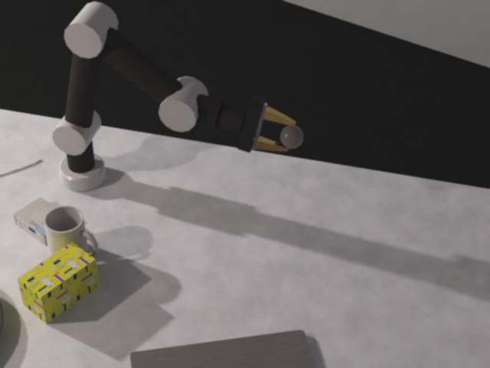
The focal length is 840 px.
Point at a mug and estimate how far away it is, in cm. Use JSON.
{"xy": [66, 222], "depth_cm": 160.3}
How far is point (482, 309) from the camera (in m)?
1.539
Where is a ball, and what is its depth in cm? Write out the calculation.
Location: (292, 136)
Edge pixels: (280, 137), (302, 137)
Size in the image = 302 - 280 = 22 px
Actual size ≈ 4.1 cm
Distance from the camera = focal length · actual size / size in the image = 840 · 4.1 / 22 = 156.5 cm
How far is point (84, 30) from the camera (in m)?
1.474
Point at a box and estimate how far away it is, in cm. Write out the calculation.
Location: (59, 282)
Edge pixels: (25, 306), (92, 257)
Size in the image = √((92 - 25)² + (306 - 257)²) = 83 px
Actual size ≈ 14.6 cm
Distance from the camera = focal length · actual size / size in the image = 840 · 14.6 / 83 = 147.8 cm
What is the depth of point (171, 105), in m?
1.525
